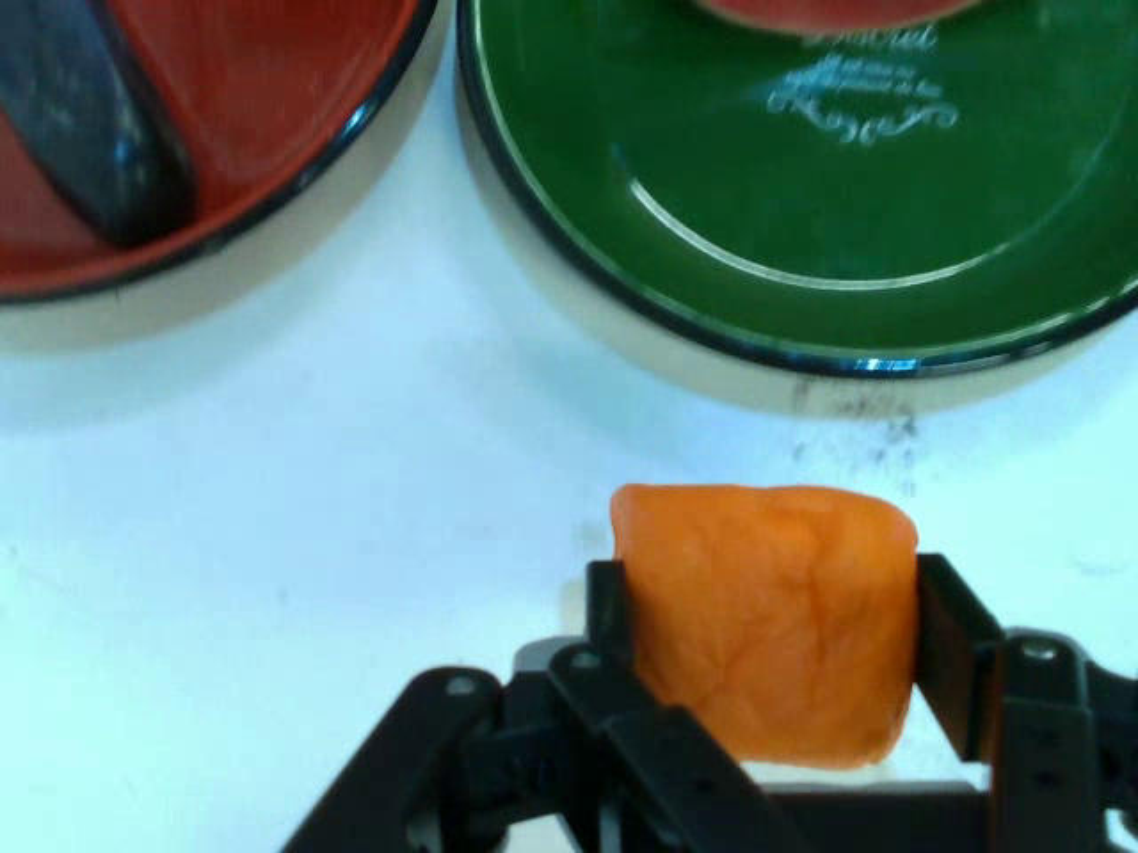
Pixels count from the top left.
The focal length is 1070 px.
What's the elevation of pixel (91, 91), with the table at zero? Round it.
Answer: roughly 4 cm
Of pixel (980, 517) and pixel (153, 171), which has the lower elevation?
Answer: pixel (980, 517)
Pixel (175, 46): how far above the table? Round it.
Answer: roughly 0 cm
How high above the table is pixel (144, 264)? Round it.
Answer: roughly 4 cm
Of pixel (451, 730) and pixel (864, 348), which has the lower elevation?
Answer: pixel (864, 348)
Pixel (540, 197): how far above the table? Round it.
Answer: roughly 3 cm
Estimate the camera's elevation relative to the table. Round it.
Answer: roughly 30 cm
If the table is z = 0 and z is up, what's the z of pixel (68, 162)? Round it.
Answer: roughly 4 cm
